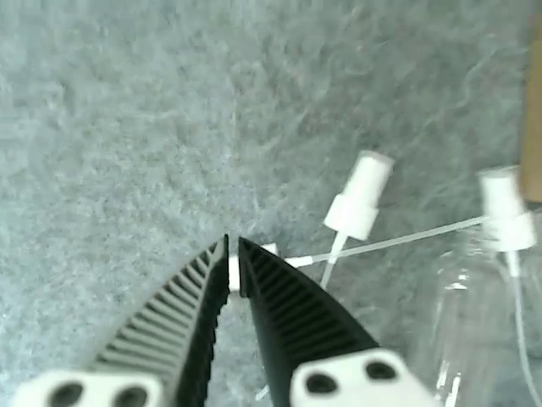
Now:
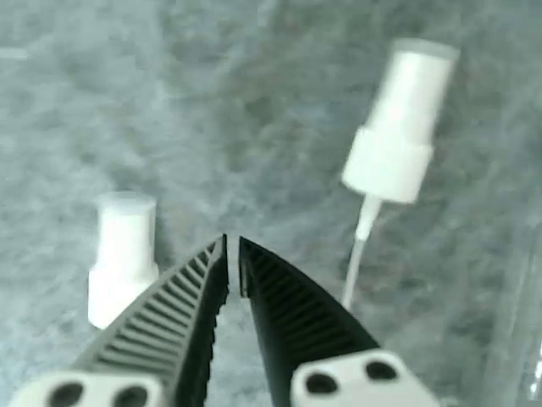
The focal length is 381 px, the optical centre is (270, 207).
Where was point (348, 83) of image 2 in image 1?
[335, 169]
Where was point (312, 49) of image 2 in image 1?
[317, 147]
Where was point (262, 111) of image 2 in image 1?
[283, 176]
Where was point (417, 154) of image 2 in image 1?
[369, 212]
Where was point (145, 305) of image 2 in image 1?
on the gripper
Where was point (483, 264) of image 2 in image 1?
[407, 298]
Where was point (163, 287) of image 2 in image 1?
on the gripper
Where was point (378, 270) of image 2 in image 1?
[340, 290]
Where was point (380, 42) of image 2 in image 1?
[355, 151]
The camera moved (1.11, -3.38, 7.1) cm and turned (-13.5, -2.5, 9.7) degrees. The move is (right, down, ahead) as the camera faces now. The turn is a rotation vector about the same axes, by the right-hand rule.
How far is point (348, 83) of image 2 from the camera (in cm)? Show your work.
In image 1: (335, 169)
Lens distortion: small
Without the rotation = (335, 169) rotated by (13.5, 2.5, -9.7) degrees = (341, 61)
Disparity in y = 61 - 83 = -22 px
Pixels from centre = 61 - 207 = -146 px
Depth = (focal length * move down - pixels from centre * move ahead) / disparity = (381 * (-3.38) - (-146) * 7.1) / (-22) = (-1287.78 - (-1036.6)) / (-22) = -251.18 / (-22) = 11.4 cm
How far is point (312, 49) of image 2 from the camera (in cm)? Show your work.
In image 1: (317, 147)
Lens distortion: small
Without the rotation = (317, 147) rotated by (13.5, 2.5, -9.7) degrees = (318, 40)
Disparity in y = 40 - 49 = -9 px, too small to triangulate
Depth by eye ~ 10.9 cm
